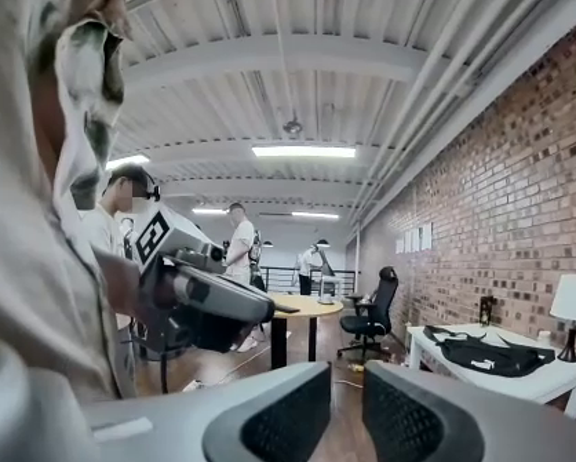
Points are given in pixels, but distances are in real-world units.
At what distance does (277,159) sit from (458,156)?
3250mm

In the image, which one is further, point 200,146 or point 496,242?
point 200,146

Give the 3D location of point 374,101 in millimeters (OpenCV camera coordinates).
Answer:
(907, -1553, 2142)

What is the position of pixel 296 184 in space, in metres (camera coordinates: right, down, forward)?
(0.194, -1.133, 5.106)

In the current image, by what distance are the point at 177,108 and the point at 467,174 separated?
11.748ft

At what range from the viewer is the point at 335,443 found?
0.868 metres

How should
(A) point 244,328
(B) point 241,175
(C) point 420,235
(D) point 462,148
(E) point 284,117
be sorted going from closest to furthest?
(A) point 244,328 < (D) point 462,148 < (C) point 420,235 < (E) point 284,117 < (B) point 241,175

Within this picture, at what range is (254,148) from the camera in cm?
254.1

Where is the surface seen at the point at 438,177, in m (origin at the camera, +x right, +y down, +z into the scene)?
(1.539, -0.631, 1.815)

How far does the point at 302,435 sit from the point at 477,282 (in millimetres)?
1675

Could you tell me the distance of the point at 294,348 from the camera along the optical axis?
250.3 centimetres

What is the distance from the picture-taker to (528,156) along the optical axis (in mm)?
669

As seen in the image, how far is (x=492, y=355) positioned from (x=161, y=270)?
0.952 metres

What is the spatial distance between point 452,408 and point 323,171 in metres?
4.629

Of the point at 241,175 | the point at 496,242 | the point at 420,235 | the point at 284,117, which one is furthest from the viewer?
the point at 241,175

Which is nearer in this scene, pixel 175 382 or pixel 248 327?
pixel 248 327

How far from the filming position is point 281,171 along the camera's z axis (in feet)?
15.611

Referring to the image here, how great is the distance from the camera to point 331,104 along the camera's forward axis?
2372 millimetres

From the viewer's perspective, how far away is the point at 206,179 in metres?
5.590

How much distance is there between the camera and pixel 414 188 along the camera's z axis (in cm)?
252.8

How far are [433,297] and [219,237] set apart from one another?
5.478m

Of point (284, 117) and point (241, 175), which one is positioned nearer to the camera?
point (284, 117)

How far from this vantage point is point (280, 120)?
9.459ft
